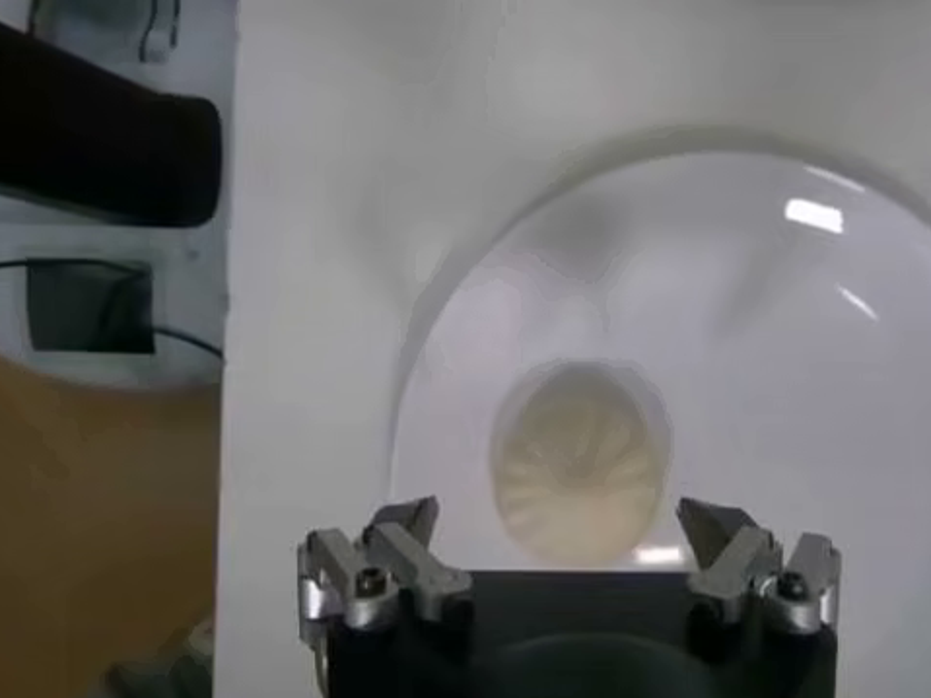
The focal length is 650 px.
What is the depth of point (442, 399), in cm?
30.8
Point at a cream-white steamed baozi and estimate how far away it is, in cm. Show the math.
Location: (582, 457)
Edges: (513, 539), (644, 408)
Apparent size = sqrt((644 - 513)**2 + (539 - 408)**2) = 185 px
Physical size ~ 9.1 cm
Depth = focal length * physical size / apparent size = 650 * 9.1 / 185 = 32.0 cm
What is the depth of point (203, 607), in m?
1.08
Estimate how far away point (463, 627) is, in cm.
14.2
